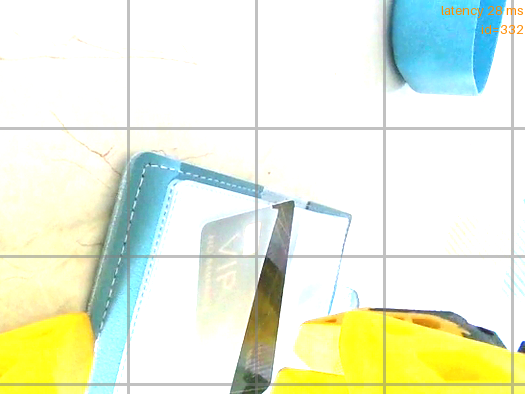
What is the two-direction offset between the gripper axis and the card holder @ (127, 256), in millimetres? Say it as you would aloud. left twenty-two millimetres and up fifteen millimetres
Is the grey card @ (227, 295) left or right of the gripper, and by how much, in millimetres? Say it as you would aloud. right four millimetres
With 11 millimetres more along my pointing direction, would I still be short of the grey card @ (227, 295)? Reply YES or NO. YES
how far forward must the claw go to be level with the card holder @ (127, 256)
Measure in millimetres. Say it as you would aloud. eleven millimetres
